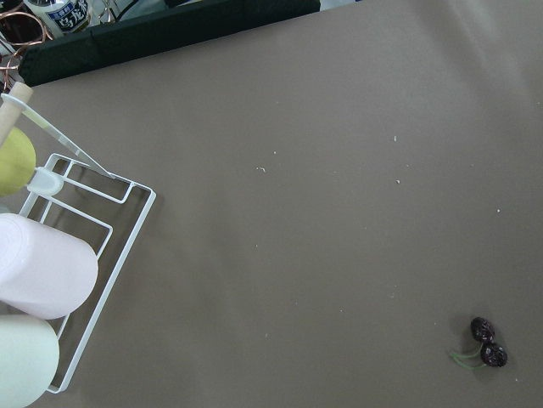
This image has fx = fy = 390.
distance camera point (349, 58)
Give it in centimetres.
Around 51.2 cm
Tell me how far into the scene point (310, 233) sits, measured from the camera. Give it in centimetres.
Around 44.8 cm
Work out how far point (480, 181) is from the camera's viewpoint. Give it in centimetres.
Around 46.4 cm
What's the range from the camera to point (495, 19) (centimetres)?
Around 52.8 cm
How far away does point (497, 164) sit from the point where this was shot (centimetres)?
Around 47.0 cm
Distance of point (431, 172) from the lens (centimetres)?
Around 46.8 cm
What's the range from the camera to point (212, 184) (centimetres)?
Around 46.5 cm
